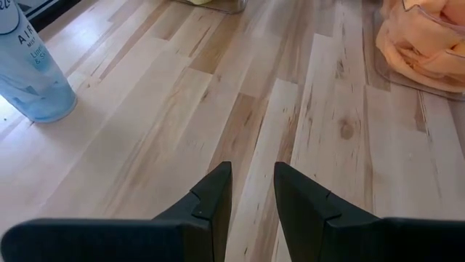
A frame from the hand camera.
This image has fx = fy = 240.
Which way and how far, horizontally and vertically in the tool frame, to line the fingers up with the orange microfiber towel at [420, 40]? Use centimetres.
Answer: It's 25.5 centimetres right and 6.6 centimetres up in the gripper's frame.
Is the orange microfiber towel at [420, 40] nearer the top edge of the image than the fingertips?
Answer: Yes.
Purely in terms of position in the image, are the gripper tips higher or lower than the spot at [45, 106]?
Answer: The gripper tips are lower in the image.
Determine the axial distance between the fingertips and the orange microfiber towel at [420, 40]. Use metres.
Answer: Approximately 0.263 metres.
